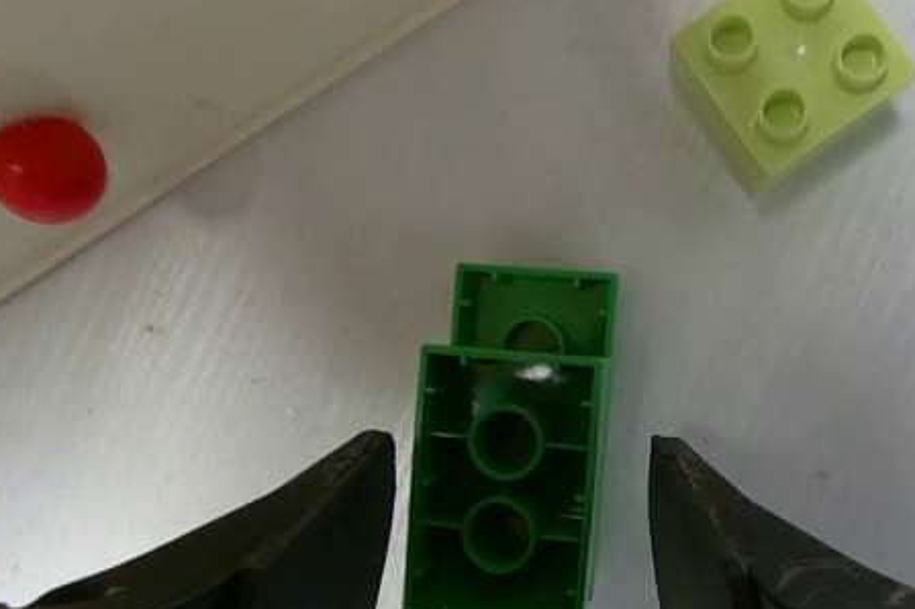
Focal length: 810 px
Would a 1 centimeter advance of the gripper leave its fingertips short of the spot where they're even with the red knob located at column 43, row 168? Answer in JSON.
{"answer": true}
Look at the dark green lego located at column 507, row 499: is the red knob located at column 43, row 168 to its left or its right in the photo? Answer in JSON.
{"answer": "left"}
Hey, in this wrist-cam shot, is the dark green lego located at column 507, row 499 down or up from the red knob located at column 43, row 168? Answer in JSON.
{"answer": "down"}
